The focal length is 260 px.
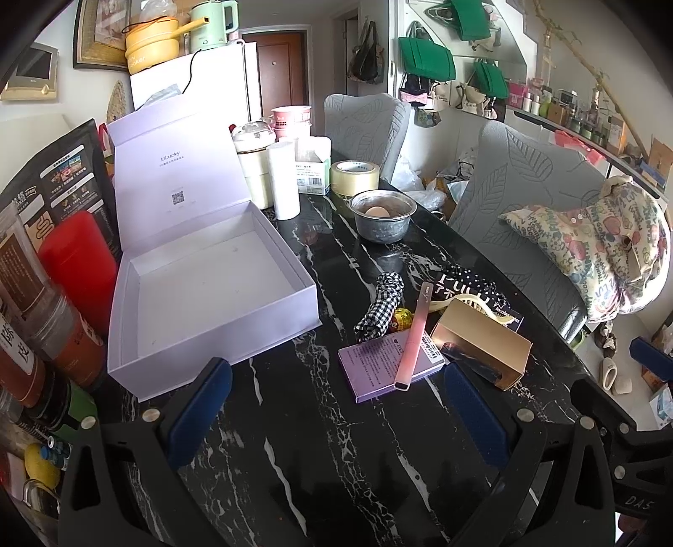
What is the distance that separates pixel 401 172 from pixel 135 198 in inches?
77.59

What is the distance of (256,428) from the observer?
189 mm

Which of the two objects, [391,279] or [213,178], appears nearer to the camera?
[391,279]

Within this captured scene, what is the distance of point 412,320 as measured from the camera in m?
0.250

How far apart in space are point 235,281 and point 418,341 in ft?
0.759

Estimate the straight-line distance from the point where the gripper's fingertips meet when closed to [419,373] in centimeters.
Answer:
11.7

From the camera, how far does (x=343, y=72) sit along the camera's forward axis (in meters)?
2.257

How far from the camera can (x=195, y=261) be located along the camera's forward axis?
0.345 meters

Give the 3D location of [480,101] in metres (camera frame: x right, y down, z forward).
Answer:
(1.309, -1.655, 1.608)

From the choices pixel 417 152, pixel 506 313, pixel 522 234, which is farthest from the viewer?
pixel 417 152

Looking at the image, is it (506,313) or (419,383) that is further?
(506,313)

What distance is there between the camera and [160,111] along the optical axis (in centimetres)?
29.6

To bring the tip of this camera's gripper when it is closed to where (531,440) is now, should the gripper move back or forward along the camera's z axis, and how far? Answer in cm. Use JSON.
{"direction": "back", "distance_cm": 8.2}

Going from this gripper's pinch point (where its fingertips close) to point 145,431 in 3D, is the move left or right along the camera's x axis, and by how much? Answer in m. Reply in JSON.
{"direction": "left", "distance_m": 0.057}

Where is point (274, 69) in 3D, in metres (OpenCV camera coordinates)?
(-0.842, -3.010, 2.596)

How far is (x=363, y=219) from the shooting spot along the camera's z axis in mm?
343

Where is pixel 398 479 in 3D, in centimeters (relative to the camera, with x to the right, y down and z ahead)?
(5.0, 15.2, 15.6)

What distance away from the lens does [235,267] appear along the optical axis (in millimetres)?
334

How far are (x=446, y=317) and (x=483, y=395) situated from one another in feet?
0.515

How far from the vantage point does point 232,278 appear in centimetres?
31.9

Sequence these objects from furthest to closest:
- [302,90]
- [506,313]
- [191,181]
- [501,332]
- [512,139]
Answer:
[302,90] → [512,139] → [191,181] → [506,313] → [501,332]

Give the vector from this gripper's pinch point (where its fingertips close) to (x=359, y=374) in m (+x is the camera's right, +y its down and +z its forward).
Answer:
(0.021, 0.042, 0.082)

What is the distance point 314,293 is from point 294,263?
5.2 centimetres

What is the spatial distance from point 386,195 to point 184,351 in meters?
0.352

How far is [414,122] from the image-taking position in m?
1.717

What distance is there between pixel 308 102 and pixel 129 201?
3.711m

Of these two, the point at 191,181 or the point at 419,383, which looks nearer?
the point at 419,383
